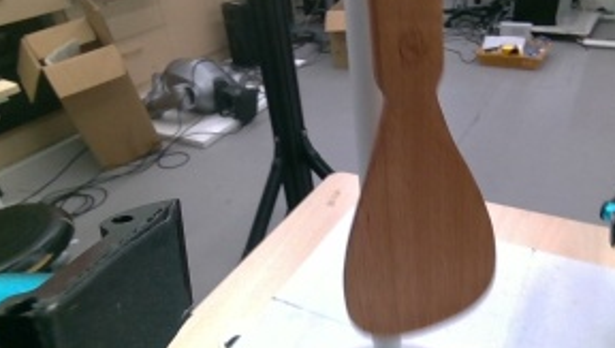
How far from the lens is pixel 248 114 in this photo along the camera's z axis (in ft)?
8.085

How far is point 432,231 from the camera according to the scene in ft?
0.625

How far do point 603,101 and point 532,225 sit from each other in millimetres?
2054

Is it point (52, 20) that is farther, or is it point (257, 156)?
point (52, 20)

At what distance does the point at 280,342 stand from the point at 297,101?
1078 millimetres

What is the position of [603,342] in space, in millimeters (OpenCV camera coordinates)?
(293, 167, 420)

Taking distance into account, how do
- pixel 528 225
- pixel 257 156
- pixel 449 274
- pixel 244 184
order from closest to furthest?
1. pixel 449 274
2. pixel 528 225
3. pixel 244 184
4. pixel 257 156

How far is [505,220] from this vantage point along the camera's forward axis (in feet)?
2.013

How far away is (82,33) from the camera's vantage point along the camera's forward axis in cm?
234.5

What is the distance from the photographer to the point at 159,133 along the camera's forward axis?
96.22 inches

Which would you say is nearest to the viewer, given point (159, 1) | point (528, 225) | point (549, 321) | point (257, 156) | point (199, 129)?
point (549, 321)

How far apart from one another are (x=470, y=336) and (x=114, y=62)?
1.909 metres

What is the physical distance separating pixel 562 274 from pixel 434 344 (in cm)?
18.4

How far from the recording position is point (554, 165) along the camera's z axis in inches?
69.80

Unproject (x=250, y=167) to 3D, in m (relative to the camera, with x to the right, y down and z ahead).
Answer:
(-0.244, -0.026, 2.108)

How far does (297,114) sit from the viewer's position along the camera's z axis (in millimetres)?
1495

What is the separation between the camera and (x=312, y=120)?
8.010 ft

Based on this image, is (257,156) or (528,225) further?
(257,156)

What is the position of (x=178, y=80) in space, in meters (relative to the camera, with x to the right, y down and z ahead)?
(-0.660, -0.485, 2.526)

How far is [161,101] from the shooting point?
100.27 inches

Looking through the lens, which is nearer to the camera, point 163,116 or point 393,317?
point 393,317

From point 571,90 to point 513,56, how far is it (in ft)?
1.557

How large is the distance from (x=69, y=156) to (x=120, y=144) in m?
0.378
